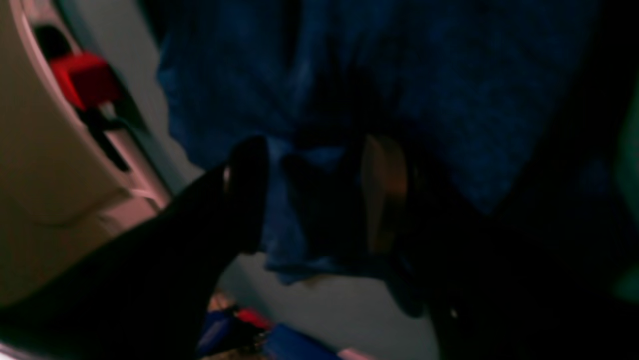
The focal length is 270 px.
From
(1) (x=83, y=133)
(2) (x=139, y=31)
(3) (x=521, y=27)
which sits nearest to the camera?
(3) (x=521, y=27)

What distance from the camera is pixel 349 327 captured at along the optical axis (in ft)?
0.787

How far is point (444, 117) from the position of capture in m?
0.091

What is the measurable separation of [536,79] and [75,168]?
0.460m

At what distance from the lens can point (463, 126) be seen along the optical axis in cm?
8.9

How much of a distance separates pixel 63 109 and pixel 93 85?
0.149m

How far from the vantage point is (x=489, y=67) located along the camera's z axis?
0.268ft

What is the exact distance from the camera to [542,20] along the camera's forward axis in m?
0.070

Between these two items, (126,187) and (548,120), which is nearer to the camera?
(548,120)

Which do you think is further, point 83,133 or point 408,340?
point 83,133

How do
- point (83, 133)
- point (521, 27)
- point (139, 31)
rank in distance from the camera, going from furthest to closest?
point (83, 133) → point (139, 31) → point (521, 27)

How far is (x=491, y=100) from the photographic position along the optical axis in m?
0.084

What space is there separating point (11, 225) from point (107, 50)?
257 millimetres

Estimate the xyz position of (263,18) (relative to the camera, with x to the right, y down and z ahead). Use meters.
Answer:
(-0.025, -0.067, 0.110)

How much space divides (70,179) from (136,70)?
23.8 centimetres

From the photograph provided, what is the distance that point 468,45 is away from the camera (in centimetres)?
8.2

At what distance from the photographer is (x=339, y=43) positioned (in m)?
0.096

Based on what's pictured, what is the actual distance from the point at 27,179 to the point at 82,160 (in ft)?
0.182

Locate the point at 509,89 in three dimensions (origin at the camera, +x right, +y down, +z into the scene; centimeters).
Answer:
(5.6, -2.8, 8.2)

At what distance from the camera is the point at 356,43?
0.306 ft

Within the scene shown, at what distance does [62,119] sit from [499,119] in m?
0.444

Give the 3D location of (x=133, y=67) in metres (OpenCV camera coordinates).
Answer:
(-0.147, -0.088, 0.205)

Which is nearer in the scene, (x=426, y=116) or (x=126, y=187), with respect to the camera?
(x=426, y=116)
